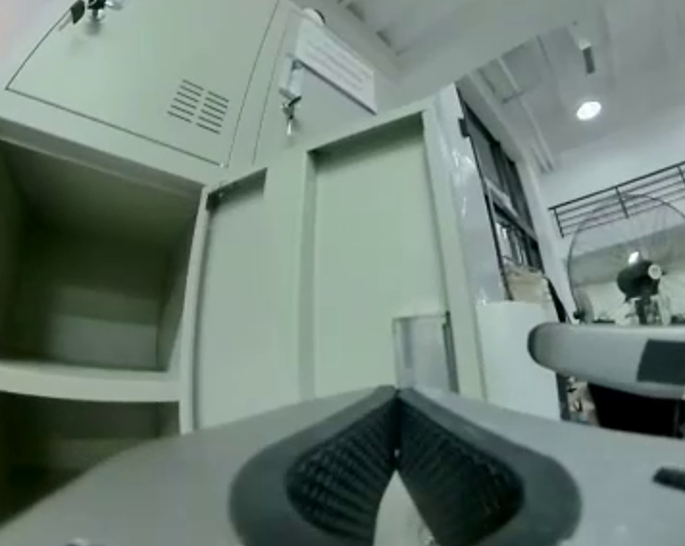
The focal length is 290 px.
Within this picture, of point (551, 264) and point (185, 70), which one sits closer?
point (185, 70)

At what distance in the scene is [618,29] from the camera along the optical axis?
2.065m

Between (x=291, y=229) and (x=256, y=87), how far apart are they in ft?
0.938

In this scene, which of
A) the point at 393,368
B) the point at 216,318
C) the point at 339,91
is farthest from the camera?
the point at 339,91

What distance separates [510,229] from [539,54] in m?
2.777

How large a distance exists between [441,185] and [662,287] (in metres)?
1.425

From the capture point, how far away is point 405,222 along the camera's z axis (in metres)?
0.186

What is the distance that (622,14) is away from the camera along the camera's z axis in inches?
72.50

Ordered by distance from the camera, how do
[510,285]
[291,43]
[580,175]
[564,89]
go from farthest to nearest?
1. [580,175]
2. [564,89]
3. [510,285]
4. [291,43]

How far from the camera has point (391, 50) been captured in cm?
144.1

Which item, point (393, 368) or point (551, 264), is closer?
point (393, 368)

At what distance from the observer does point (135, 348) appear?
0.556 meters

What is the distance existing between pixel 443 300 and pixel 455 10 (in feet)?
6.081

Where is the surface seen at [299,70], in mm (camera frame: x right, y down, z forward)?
(-86, -342, 432)

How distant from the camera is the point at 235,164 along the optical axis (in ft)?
1.096

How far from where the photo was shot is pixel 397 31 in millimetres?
1344

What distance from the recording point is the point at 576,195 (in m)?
4.401

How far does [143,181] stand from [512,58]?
16.290 feet

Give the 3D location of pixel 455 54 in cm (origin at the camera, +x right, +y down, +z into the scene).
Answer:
(56.2, -117.1, 121.5)

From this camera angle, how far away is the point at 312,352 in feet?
0.664

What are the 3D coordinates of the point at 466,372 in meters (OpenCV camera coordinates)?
(0.065, 0.055, 0.145)

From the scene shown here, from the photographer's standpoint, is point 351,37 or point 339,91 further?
point 351,37

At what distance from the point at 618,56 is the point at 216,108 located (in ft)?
18.544
